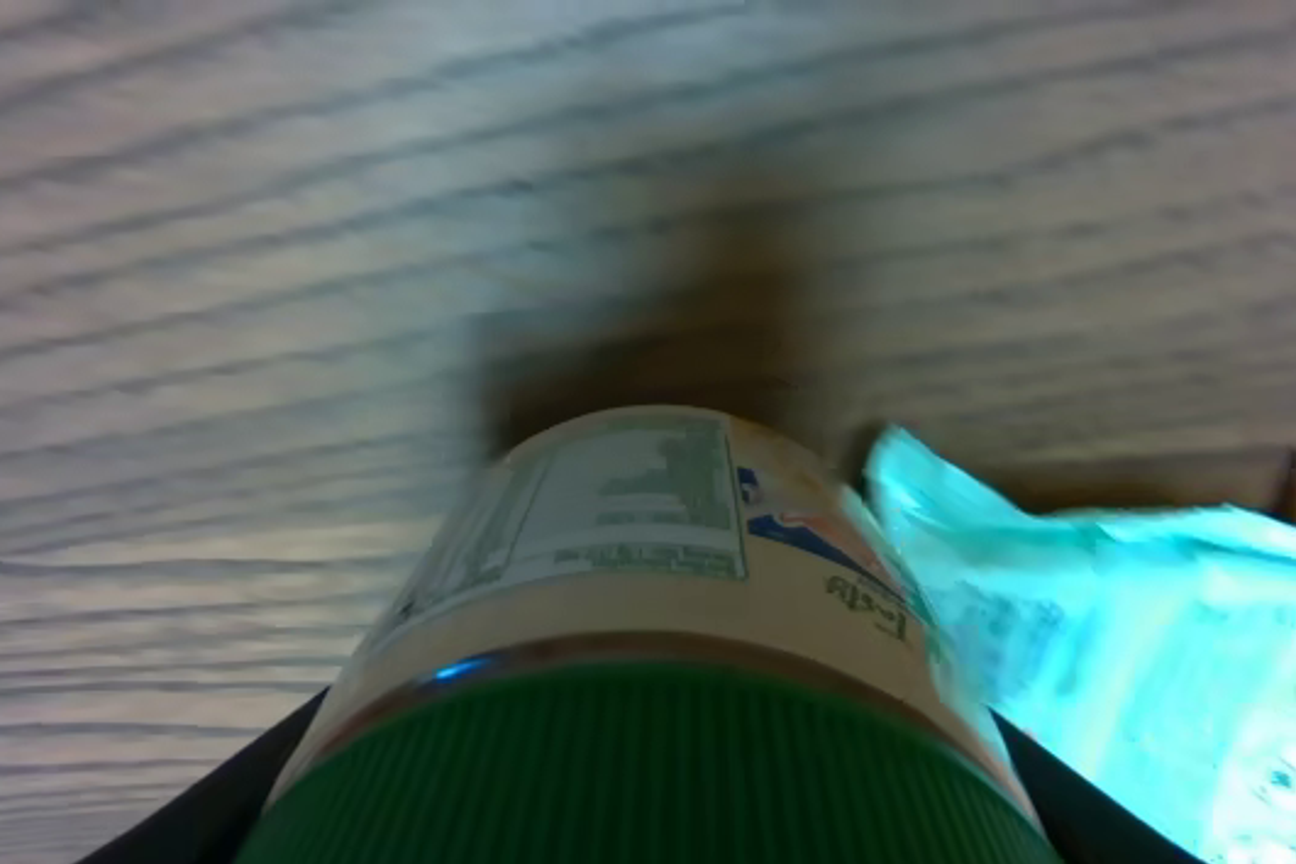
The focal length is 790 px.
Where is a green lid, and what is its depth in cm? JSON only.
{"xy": [635, 767], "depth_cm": 5.5}
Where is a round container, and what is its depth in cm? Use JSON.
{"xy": [648, 694], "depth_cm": 5.9}
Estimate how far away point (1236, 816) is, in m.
0.137
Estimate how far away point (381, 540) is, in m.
0.140
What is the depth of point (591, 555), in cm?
7.4
